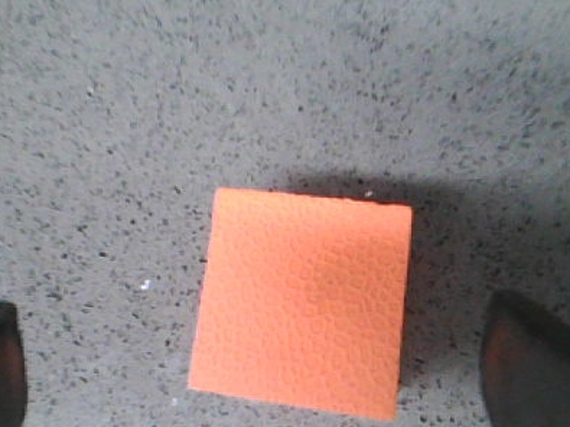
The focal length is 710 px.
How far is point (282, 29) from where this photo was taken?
0.291 m

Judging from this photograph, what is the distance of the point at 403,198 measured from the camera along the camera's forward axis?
10.79 inches

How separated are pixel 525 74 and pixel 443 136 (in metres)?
0.040

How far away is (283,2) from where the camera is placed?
293mm

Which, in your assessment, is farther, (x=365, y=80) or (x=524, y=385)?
(x=365, y=80)

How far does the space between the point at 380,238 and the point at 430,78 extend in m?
0.096

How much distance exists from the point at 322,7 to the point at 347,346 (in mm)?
149

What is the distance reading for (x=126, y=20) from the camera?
11.81 inches

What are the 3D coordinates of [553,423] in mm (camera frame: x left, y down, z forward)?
(-35, 27, 98)

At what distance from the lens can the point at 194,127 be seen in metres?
0.288

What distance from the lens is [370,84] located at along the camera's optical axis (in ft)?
0.928

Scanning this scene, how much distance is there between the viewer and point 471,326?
264 mm

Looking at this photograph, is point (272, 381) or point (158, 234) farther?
point (158, 234)

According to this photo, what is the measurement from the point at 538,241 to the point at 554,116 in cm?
4.8

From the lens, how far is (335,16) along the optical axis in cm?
28.9

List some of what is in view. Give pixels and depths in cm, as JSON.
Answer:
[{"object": "orange cube", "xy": [302, 299], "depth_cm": 21.1}]

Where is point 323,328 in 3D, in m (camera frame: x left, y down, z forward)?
(-0.011, 0.033, 0.209)

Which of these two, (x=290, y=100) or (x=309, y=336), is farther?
(x=290, y=100)
